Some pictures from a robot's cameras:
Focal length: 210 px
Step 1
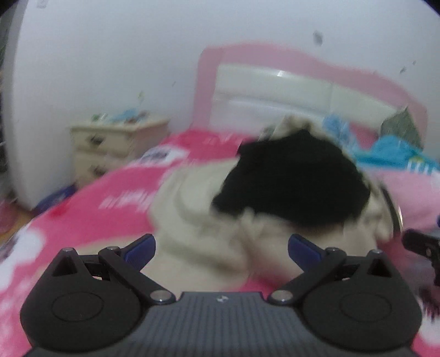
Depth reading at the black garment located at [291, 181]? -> It's 31.1 centimetres away.
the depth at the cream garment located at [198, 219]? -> 34.1 centimetres from the camera.
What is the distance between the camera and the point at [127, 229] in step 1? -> Around 32.9 centimetres.
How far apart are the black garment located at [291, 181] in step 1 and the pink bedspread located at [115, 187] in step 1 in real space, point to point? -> Straight line: 38.7 centimetres.
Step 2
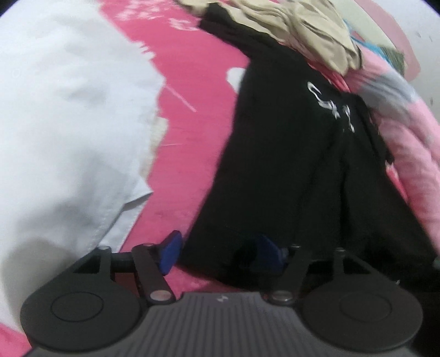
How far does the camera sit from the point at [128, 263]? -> Looks like 8.4 centimetres.
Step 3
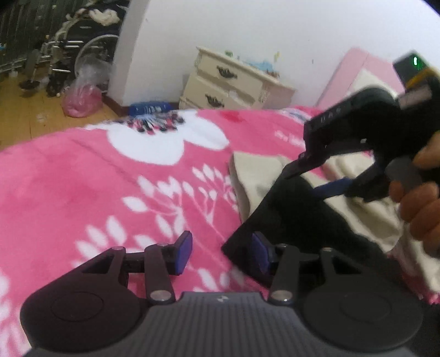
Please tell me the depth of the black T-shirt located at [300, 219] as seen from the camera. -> The depth is 21.0 centimetres.
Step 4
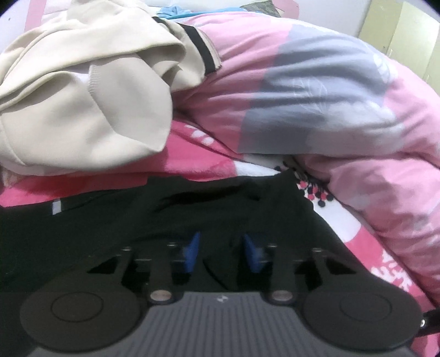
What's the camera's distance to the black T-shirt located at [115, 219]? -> 13.5 centimetres.
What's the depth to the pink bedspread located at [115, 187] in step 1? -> It's 44.2 centimetres away.
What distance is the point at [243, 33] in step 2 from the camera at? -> Close to 33.1 centimetres.
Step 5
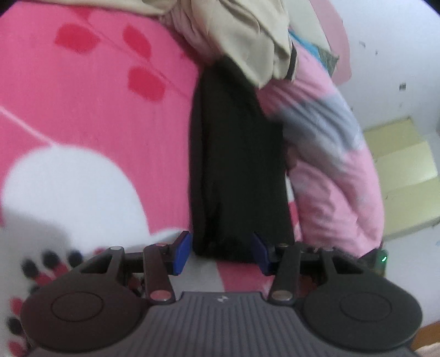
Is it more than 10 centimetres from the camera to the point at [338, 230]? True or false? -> True
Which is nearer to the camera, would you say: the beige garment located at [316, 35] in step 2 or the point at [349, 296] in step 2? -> It's the point at [349, 296] in step 2.
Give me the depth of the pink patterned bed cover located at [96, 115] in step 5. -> I'd say 10.3 centimetres.
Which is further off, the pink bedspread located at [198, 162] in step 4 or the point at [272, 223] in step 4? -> The pink bedspread located at [198, 162] in step 4.
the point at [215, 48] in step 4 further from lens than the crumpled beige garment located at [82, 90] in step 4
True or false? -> True
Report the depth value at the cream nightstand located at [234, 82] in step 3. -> The camera is 104.8 centimetres from the cream nightstand located at [234, 82] in step 3.
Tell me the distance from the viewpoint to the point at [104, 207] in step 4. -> Roughly 14.3 centimetres.
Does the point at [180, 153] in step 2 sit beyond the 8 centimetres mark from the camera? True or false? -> True
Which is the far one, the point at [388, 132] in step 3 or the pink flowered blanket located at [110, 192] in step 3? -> The pink flowered blanket located at [110, 192] in step 3 is deeper.
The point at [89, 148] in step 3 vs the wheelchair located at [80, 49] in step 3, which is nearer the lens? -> the point at [89, 148] in step 3
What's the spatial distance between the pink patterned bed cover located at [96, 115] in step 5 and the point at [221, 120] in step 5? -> Straight line: 13.1 centimetres.
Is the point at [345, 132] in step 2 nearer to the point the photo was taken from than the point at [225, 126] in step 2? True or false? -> False
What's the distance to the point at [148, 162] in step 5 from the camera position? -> Its depth is about 13.3 centimetres.
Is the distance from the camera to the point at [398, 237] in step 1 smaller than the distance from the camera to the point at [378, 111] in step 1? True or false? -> True
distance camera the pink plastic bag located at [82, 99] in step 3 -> Estimated at 102.9 centimetres.
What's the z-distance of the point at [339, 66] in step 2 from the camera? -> Estimated at 47.6 centimetres.
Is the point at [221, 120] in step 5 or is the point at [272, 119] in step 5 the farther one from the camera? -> It would be the point at [272, 119] in step 5.
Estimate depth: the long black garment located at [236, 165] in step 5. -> 20.7 centimetres or so.
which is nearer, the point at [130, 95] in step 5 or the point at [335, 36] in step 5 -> I'd say the point at [130, 95] in step 5.
